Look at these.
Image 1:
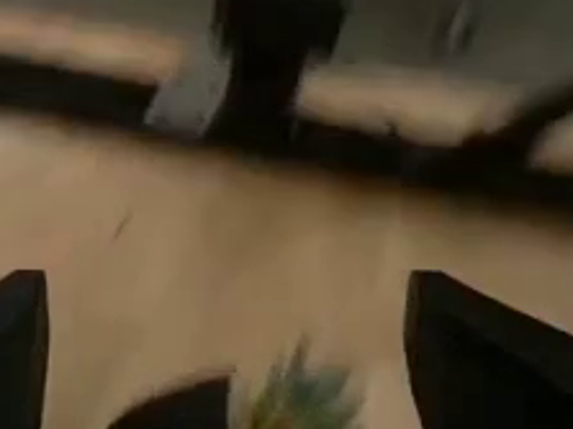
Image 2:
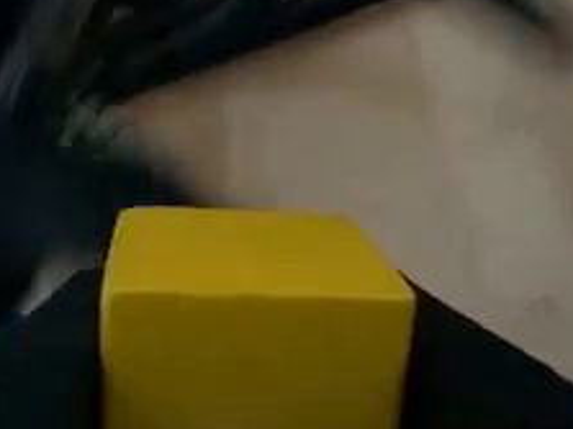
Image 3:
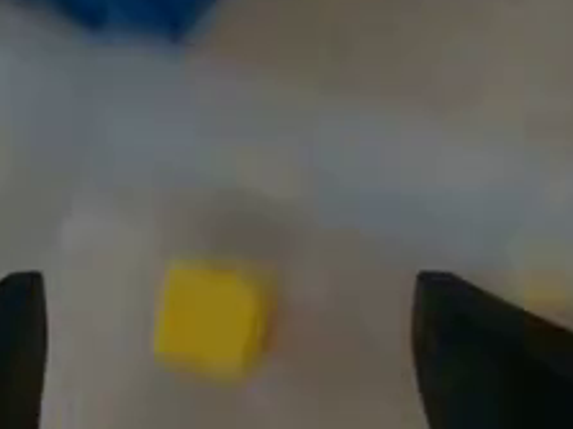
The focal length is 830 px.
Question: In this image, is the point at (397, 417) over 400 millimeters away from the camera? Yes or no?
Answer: no

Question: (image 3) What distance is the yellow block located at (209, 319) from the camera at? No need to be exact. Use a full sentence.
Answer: Seen from the camera, the yellow block located at (209, 319) lies at a depth of 273 millimeters.

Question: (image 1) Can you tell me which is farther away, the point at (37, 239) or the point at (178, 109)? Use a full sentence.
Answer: Between the point at (178, 109) and the point at (37, 239), the one that lies farther from the camera is the point at (178, 109).

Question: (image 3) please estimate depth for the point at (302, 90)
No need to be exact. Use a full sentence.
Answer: The camera is separated from the point at (302, 90) by 289 millimeters.

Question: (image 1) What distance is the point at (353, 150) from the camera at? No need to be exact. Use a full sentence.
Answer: The estimated depth of the point at (353, 150) from the camera is 648 millimeters.

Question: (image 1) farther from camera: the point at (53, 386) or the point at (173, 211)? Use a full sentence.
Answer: Ranking the point at (53, 386) and the point at (173, 211) by depth, the farther comes out as the point at (173, 211).

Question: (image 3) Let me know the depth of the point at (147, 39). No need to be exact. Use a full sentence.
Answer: Seen from the camera, the point at (147, 39) lies at a depth of 293 millimeters.

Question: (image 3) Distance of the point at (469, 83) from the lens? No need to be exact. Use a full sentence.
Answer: The point at (469, 83) appears at a camera distance of 281 millimeters.

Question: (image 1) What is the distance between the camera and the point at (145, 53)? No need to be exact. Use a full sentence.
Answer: From the look of it, the point at (145, 53) is 758 millimeters from the camera.

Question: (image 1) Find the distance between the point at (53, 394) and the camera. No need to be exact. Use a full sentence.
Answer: The scene depth at the point at (53, 394) is 426 millimeters.

